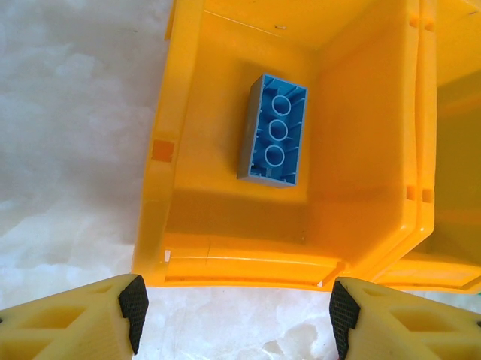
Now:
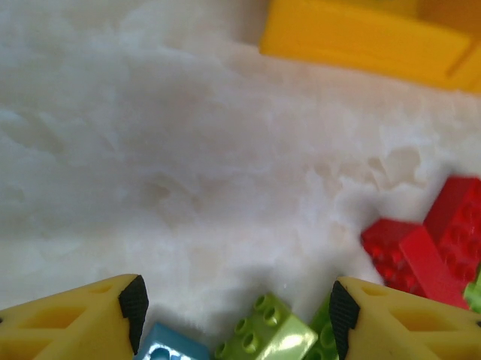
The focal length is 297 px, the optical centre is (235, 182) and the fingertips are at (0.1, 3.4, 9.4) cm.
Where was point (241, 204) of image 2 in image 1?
out of view
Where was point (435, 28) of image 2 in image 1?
[305, 258]
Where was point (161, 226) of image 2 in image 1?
out of view
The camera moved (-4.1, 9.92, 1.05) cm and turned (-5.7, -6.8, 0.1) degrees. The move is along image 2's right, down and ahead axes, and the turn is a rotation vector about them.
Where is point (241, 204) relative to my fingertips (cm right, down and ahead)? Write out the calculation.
Same point in image 1: out of view, so can't triangulate
Estimated depth ~ 16.6 cm
Right of the camera = (x - centre x) * depth / focal length = (241 - 235) * 16.6 / 297 = 0.3 cm
Down from the camera = (y - centre y) * depth / focal length = (204 - 182) * 16.6 / 297 = 1.2 cm
From the fingertips = (right, down, depth) - fingertips = (0.3, 1.2, 16.6) - (0.1, 3.4, 9.4) = (0.2, -2.2, 7.2) cm
Between the fingers? no
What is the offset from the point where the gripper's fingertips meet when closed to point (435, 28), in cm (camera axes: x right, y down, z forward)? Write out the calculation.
Same point in image 1: (305, 258)
Lens distortion: small
Corrected for the turn = (305, 258) rotated by (5.7, 6.8, -0.1) degrees = (342, 229)
Shift in y = 229 - 28 = 201 px
Pixels from centre = 229 - 182 = 47 px
Depth = (focal length * move down - pixels from centre * move ahead) / shift = (297 * 9.92 - 47 * 1.05) / 201 = (2946.24 - 49.35) / 201 = 2896.89 / 201 = 14.4 cm
Right of the camera ~ 9.9 cm
Down from the camera ~ -7.6 cm
From the fingertips = (right, down, depth) - fingertips = (9.9, -7.6, 14.4) - (0.1, 3.4, 9.4) = (9.8, -11.0, 5.0) cm
Between the fingers? no
